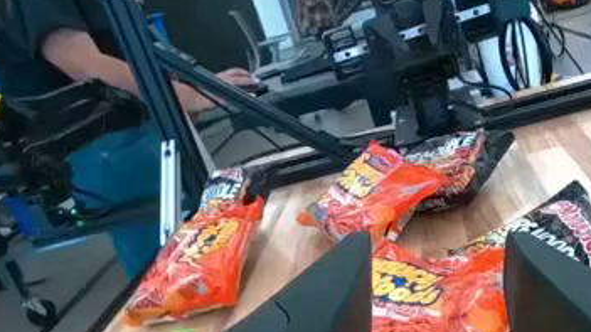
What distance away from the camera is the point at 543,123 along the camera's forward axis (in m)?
0.62

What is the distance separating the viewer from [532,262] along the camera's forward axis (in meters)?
0.08

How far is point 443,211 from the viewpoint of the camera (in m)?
0.51

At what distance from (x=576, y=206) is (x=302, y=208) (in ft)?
1.12

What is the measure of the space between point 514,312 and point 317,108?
1.12 meters

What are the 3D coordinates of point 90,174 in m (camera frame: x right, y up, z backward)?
(-0.330, -0.014, -0.959)

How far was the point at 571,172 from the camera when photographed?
0.49 meters

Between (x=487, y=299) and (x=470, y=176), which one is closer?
(x=487, y=299)

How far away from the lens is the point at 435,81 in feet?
2.27

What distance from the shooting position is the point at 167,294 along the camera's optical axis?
0.50 metres

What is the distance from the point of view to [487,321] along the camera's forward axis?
305 mm

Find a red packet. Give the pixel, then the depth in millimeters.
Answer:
(423, 315), 330 millimeters

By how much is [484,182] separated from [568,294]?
48.2 cm

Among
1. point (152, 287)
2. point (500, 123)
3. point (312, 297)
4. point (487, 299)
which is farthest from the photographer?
point (500, 123)

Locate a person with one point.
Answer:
(29, 9)

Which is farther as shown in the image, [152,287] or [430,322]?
[152,287]

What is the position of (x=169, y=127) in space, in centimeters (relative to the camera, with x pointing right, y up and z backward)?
(-16.7, 5.3, -78.0)

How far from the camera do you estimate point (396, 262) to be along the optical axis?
0.39m

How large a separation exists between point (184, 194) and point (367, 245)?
0.72 m
